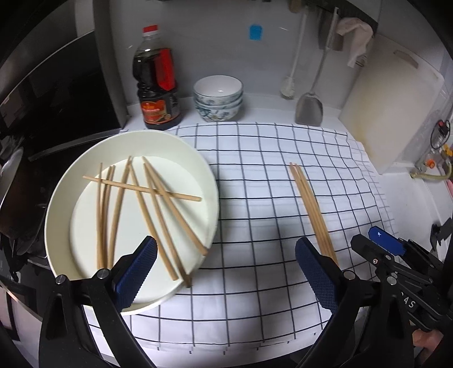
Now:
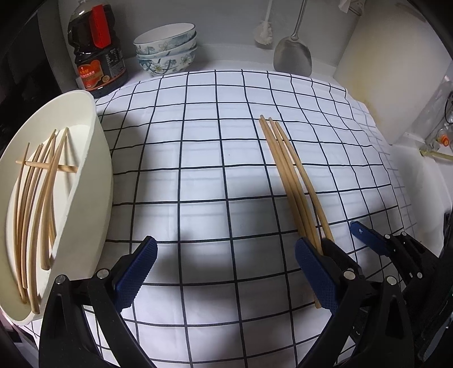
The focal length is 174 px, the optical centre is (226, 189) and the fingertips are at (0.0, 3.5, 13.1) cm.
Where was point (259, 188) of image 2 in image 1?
[292, 210]
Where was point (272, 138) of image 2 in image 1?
[298, 179]
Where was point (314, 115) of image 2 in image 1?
[324, 159]
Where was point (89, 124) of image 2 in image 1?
[167, 158]
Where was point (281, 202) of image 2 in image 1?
[304, 218]
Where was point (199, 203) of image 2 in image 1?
[260, 220]
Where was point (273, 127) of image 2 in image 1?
[298, 171]
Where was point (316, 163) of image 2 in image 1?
[324, 194]
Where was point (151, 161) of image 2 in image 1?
[226, 193]
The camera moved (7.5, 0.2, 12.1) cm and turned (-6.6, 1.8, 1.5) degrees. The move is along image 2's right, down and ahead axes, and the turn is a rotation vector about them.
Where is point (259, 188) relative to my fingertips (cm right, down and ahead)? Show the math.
Same point in image 1: (292, 210)
Lens distortion: too large to triangulate
Estimated depth ≈ 17.7 cm
Right of the camera = (x - centre x) * depth / focal length = (259 - 226) * 17.7 / 174 = 3.4 cm
Down from the camera = (y - centre y) * depth / focal length = (188 - 189) * 17.7 / 174 = -0.1 cm
From the fingertips = (right, down, depth) - fingertips = (3.4, -0.1, 17.7) - (0.0, 3.5, 13.1) = (3.4, -3.6, 4.6) cm
Would the fingertips close on that exact spot? no
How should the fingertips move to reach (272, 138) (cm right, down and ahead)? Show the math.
Same point in image 1: (298, 179)
Lens distortion: too large to triangulate
Estimated depth ≈ 20.7 cm
Right of the camera ≈ 5.8 cm
Down from the camera ≈ -6.4 cm
From the fingertips = (right, down, depth) - fingertips = (5.8, -6.4, 20.7) - (0.0, 3.5, 13.1) = (5.8, -9.9, 7.6) cm
Would the fingertips close on that exact spot? no
